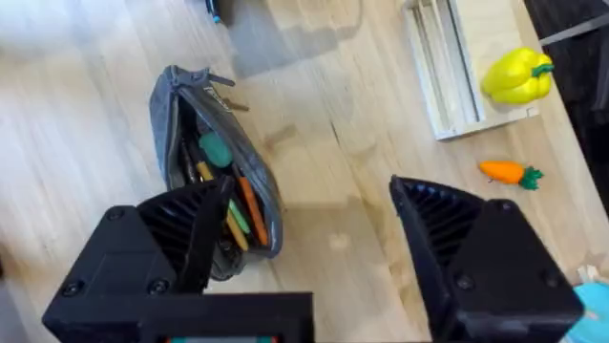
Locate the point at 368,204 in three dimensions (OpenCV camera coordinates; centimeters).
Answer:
(8.2, 4.3, 44.6)

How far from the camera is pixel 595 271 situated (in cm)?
46.8

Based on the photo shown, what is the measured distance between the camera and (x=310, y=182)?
0.44m

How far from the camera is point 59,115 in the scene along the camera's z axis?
16.14 inches

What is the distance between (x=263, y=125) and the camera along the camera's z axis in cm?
43.6

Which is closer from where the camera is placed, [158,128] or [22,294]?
[158,128]

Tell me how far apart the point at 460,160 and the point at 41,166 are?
515 millimetres

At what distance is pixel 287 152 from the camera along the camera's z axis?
1.435 ft

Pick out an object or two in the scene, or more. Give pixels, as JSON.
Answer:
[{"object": "bag", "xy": [214, 172]}]

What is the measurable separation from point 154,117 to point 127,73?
0.09m

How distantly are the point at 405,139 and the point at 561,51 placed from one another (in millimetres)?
1384

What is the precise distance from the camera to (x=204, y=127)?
0.38m

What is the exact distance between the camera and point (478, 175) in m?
0.47

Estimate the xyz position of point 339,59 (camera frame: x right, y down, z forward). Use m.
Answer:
(0.045, -0.145, 0.452)

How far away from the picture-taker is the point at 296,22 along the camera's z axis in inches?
17.62

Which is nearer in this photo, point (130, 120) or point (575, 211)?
point (130, 120)

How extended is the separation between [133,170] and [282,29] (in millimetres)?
253
